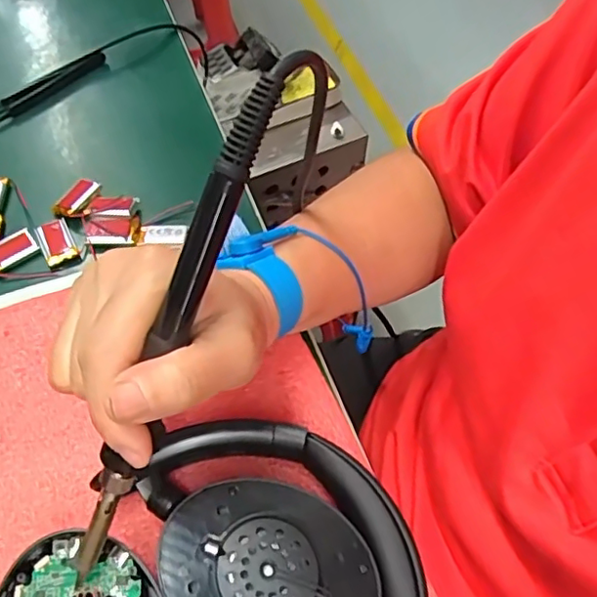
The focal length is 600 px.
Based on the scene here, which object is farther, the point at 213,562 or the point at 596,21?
the point at 596,21

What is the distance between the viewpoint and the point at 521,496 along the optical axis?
28.3 cm

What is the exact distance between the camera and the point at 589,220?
25.9 centimetres

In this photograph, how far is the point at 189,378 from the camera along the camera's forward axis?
199 mm

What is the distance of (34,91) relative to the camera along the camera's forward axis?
1.427 ft

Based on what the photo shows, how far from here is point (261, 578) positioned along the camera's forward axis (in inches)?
9.35

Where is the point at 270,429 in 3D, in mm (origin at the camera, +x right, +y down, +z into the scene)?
(-14, 61, 275)

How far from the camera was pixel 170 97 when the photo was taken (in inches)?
17.95

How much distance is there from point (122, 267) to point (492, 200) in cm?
19.7

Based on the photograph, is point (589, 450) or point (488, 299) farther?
point (488, 299)

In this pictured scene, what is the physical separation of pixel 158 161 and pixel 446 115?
0.620ft

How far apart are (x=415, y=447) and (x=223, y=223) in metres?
0.255

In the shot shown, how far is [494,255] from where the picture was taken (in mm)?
316

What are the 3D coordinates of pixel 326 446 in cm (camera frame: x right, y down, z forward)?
(1.2, 6.7, 27.2)

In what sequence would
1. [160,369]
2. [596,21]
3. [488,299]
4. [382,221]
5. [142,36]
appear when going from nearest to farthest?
[160,369], [596,21], [488,299], [382,221], [142,36]

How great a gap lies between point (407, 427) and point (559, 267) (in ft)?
0.594

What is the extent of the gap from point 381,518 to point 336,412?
0.206ft

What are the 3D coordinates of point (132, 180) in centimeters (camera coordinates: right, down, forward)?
(-11.3, -7.9, 39.7)

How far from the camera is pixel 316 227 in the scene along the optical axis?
32.3 centimetres

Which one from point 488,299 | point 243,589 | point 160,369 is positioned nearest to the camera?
point 160,369

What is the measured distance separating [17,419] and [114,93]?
0.272 meters

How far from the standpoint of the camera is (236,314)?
0.228 m

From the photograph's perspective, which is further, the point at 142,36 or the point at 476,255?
the point at 142,36
